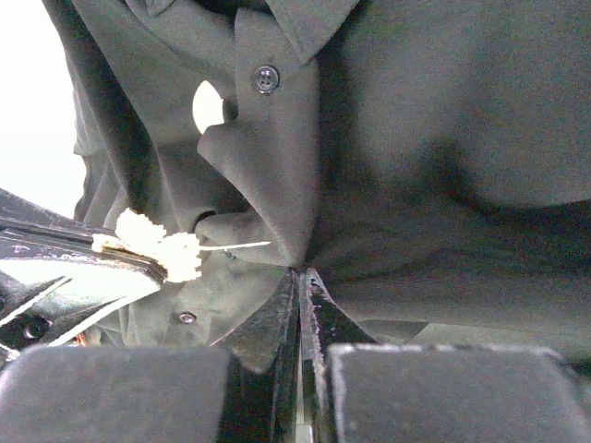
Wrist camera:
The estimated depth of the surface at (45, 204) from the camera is 515 millimetres.
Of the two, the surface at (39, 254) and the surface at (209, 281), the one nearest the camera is the surface at (39, 254).
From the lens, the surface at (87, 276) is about 163 millimetres away.
